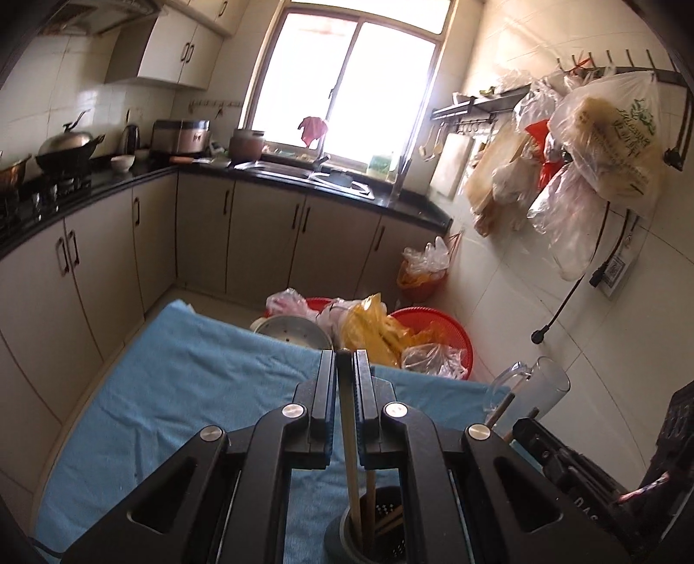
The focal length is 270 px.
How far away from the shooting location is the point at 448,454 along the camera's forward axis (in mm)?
64

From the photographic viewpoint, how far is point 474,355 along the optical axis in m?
0.81

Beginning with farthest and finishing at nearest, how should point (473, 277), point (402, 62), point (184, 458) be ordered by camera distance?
point (402, 62) > point (473, 277) > point (184, 458)

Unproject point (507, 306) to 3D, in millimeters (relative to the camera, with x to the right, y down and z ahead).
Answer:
(494, 52, 707)

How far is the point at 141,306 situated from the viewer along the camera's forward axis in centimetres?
111.1

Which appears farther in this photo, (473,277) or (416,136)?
(416,136)

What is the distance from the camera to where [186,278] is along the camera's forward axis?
57.59 inches

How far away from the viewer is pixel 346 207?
1.22 m

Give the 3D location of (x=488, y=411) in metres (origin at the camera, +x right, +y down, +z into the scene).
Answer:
(0.262, 0.224, 0.401)

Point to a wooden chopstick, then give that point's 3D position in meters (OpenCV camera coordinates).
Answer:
(348, 430), at (0.002, 0.068, 0.116)

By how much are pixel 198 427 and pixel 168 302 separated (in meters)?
1.38

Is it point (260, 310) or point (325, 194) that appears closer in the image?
point (325, 194)

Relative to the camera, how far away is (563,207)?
41.5 centimetres

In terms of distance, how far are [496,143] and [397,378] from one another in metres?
0.91

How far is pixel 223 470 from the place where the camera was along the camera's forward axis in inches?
2.23

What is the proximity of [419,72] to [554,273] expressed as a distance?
1.66m

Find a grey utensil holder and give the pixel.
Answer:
[373, 538]

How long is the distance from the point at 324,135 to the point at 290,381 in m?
1.46

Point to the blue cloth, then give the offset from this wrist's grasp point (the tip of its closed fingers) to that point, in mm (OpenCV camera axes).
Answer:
[182, 382], offset (-223, 93, 171)

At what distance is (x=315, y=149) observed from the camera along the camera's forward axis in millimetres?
1611
